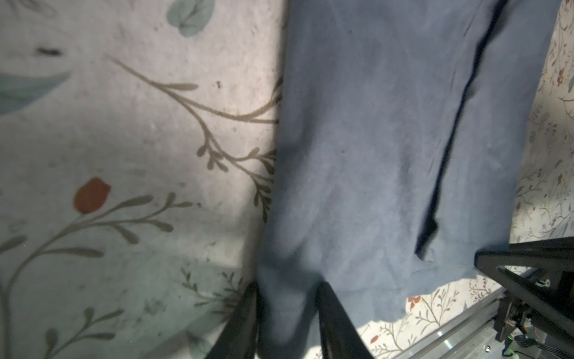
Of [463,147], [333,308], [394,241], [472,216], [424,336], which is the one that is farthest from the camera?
[424,336]

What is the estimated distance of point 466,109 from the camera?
0.129 meters

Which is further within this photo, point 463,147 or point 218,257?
point 463,147

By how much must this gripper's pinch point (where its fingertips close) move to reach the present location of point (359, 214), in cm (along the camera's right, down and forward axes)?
(3.5, -3.5, 0.3)

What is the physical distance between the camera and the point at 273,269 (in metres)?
0.084

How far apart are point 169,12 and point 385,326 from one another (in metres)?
0.216

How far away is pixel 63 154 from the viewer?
2.38 inches

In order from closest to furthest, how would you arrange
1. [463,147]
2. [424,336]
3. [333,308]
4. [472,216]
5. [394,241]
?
[333,308] → [394,241] → [463,147] → [472,216] → [424,336]

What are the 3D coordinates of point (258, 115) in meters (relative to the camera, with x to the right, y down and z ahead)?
(-0.012, -0.025, 0.084)

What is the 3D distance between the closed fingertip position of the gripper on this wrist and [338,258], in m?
0.030

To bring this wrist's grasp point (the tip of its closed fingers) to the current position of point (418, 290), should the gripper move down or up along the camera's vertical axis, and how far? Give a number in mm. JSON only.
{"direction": "down", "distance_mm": 32}

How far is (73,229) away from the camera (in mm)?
64

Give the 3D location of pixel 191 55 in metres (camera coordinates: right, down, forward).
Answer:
(-0.033, -0.040, 0.070)

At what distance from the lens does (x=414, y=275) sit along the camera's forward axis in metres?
0.148

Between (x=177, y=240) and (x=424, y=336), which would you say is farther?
(x=424, y=336)

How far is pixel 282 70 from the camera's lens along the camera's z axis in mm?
85

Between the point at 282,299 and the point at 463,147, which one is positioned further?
the point at 463,147

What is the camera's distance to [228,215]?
0.086 meters

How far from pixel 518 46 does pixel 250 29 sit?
183 millimetres

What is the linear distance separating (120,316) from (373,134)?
0.122m

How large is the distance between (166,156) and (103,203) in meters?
0.024

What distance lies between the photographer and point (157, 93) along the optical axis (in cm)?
6.8

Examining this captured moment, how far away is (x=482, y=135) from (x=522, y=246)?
0.116 m

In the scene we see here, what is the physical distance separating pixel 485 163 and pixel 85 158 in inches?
9.47

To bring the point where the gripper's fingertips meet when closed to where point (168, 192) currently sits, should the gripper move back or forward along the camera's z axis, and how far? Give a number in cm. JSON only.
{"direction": "back", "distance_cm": 2.0}

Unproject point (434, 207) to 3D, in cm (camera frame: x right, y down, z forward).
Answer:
(9.8, 1.7, 13.4)

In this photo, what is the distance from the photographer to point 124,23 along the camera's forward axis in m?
0.061
